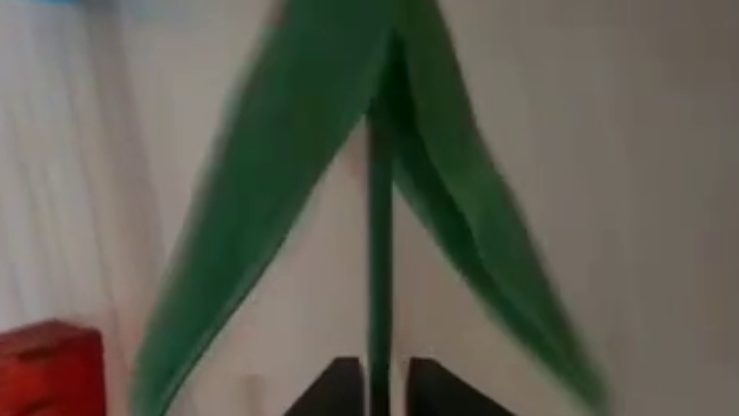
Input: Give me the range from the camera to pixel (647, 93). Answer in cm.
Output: Approximately 18.7 cm
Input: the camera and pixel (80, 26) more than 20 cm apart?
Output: Yes
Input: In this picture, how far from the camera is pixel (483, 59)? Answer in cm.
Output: Approximately 21.4 cm
